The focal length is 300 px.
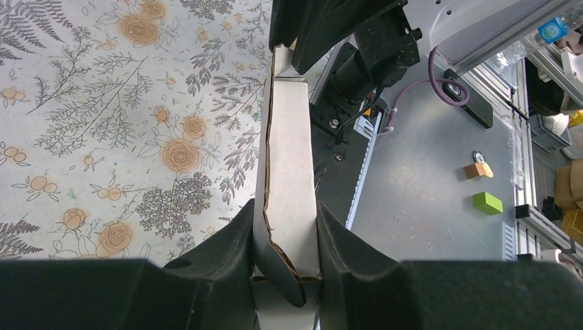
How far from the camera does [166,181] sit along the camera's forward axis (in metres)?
0.32

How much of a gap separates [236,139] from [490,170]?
0.52m

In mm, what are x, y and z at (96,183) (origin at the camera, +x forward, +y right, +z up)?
(289, -194, -16)

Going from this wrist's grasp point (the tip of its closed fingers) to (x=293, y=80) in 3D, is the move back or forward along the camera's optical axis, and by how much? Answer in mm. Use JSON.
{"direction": "forward", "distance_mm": 32}

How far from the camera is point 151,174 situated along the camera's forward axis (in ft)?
1.04

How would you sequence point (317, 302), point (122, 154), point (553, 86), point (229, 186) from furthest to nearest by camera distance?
1. point (553, 86)
2. point (229, 186)
3. point (122, 154)
4. point (317, 302)

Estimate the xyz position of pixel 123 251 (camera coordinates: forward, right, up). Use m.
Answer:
(0.280, -0.162, -0.080)

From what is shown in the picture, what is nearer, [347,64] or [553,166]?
[347,64]

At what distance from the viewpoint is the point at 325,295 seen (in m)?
0.09

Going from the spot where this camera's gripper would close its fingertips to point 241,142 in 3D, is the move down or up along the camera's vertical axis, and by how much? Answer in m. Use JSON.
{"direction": "up", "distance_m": 0.051}

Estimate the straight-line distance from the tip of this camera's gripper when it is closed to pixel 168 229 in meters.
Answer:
0.21

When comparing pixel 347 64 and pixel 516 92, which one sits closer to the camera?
pixel 347 64

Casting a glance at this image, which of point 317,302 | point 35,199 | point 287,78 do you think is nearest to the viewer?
point 317,302

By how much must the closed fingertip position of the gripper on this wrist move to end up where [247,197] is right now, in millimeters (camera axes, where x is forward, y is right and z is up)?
(208, -53, -17)

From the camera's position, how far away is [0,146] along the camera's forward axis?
0.866ft

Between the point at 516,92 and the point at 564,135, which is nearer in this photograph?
the point at 516,92

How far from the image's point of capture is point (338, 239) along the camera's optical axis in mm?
93

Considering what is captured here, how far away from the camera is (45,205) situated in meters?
0.26

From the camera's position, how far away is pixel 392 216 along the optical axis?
0.45 m

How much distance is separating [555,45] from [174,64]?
4.472 feet

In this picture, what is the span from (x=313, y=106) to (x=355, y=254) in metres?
0.38

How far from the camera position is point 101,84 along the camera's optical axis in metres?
0.32

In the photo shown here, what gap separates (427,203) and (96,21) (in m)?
0.54

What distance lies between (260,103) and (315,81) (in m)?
0.12

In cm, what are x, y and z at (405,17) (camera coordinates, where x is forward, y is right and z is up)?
(35.9, 13.7, 18.4)

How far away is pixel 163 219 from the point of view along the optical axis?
306mm

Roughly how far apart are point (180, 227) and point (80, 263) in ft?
0.98
